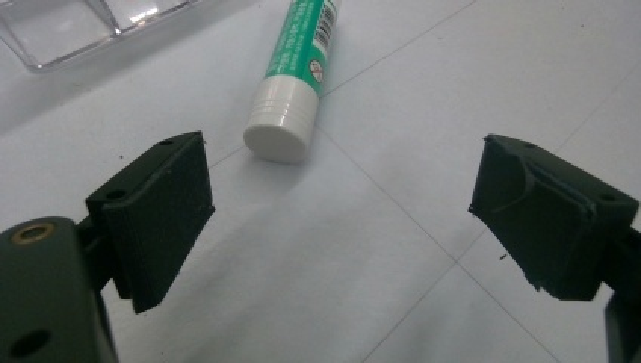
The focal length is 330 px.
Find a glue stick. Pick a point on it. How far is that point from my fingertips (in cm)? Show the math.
Where the fingertips would meet: pixel (335, 167), depth ~ 10.8 cm
Glue stick: pixel (278, 130), depth ~ 12.0 cm
Ahead = object depth - fingertip depth = 12.0 - 10.8 = 1.2 cm
Right of the fingertips ~ -2.0 cm
Down from the fingertips ~ -1.4 cm
Total distance = sqrt(ahead**2 + right**2 + down**2) = sqrt(1.2**2 + (-2.0)**2 + (-1.4)**2) = 2.7 cm
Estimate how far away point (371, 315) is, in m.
0.113
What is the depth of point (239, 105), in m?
0.153
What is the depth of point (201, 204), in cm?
9.4
